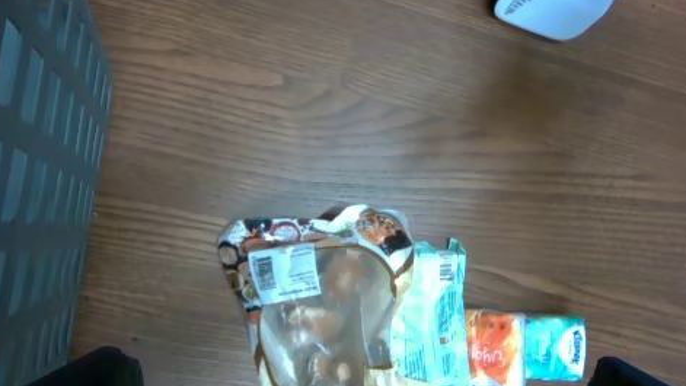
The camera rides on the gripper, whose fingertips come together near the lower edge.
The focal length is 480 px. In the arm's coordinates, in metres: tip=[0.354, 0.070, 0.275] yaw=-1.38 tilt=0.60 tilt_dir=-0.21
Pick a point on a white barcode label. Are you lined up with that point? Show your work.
White barcode label: pixel (281, 267)
Going straight down, the gripper lands at: (266, 287)
Gap right in the image ≈ 0.010 m
Gap up in the image ≈ 0.014 m
Image right, in the arm's axes = (cos(yaw), sin(yaw)) = (cos(-1.38), sin(-1.38)) = (0.190, -0.982)
Image up, in the arm's axes = (-sin(yaw), cos(yaw)) = (0.982, 0.190)
Move = gap right × image right + gap up × image up = 0.010 × (0.190, -0.982) + 0.014 × (0.982, 0.190) = (0.016, -0.007) m
Target = tip + move = (0.354, 0.070) + (0.016, -0.007) = (0.370, 0.063) m
Length of the move = √(0.016² + (-0.007)²) = 0.017 m
Lined up (within 0.02 m)? 0.017 < 0.02, so yes
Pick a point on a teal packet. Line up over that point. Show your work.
Teal packet: pixel (554, 341)
Going straight down, the gripper lands at: (266, 287)
Gap right in the image ≈ 0.241 m
Gap up in the image ≈ -0.049 m
Image right, in the arm's axes = (cos(yaw), sin(yaw)) = (cos(-1.38), sin(-1.38)) = (0.190, -0.982)
Image up, in the arm's axes = (-sin(yaw), cos(yaw)) = (0.982, 0.190)
Move = gap right × image right + gap up × image up = 0.241 × (0.190, -0.982) + (-0.049) × (0.982, 0.190) = (-0.002, -0.246) m
Target = tip + move = (0.354, 0.070) + (-0.002, -0.246) = (0.352, -0.176) m
Length of the move = √((-0.002)² + (-0.246)²) = 0.246 m
Already lined up (within 0.02 m)? 0.246 ≥ 0.02, so no
